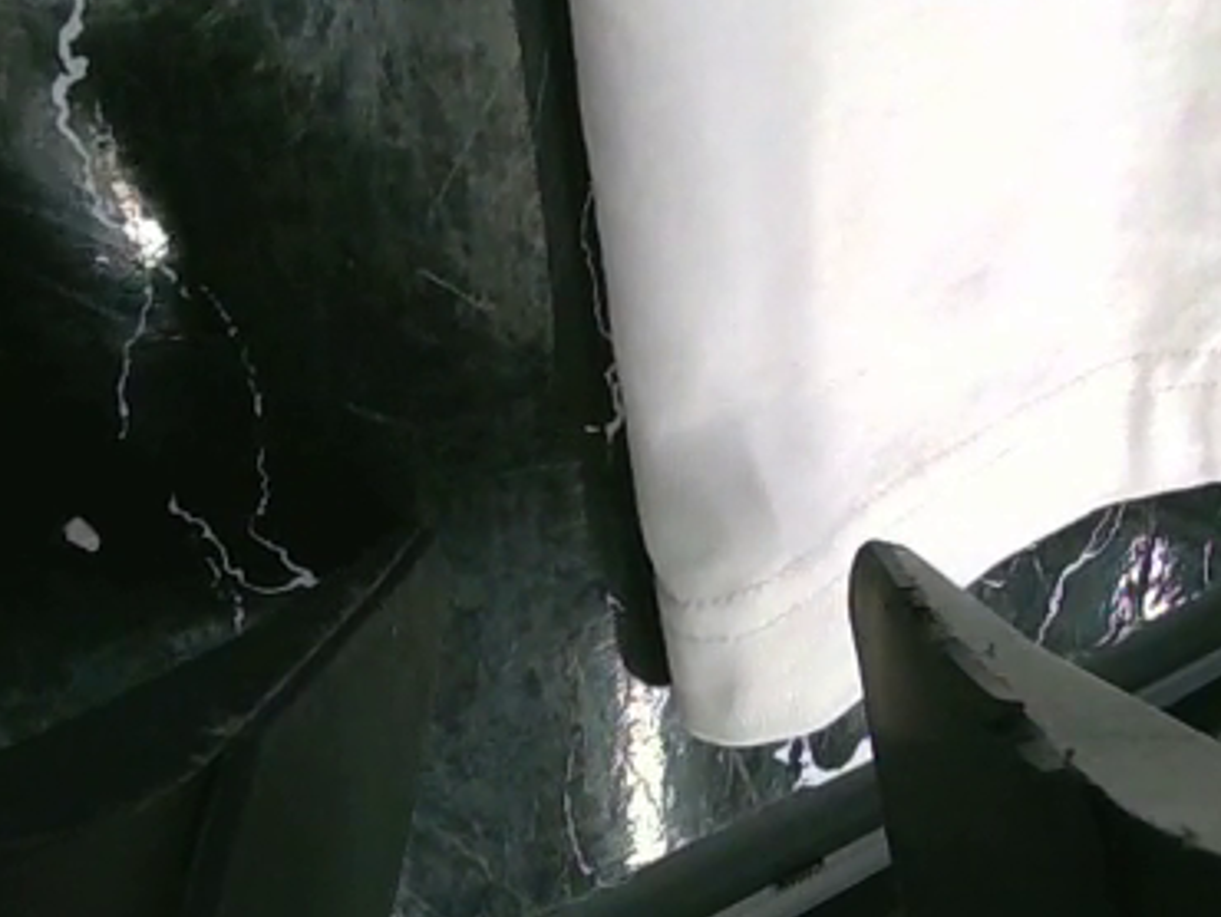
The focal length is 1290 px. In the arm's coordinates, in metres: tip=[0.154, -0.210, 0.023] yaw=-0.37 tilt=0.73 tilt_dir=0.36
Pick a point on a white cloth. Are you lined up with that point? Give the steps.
White cloth: pixel (1103, 8)
Going straight down, the gripper lands at: (566, 521)
Error right in the picture: about 0.081 m
Error up in the picture: about 0.059 m
Picture right, in the arm's axes = (cos(yaw), sin(yaw)) = (cos(-0.37), sin(-0.37)) = (0.932, -0.362)
Picture up, in the arm's axes = (-sin(yaw), cos(yaw)) = (0.362, 0.932)
Move = error right * picture right + error up * picture up = 0.081 * (0.932, -0.362) + 0.059 * (0.362, 0.932) = (0.097, 0.026) m
Goal = tip + move = (0.154, -0.210) + (0.097, 0.026) = (0.251, -0.184) m
Length of the move = sqrt(0.097^2 + 0.026^2) = 0.100 m
Lined up (within 0.02 m)? 0.100 >= 0.02, so no
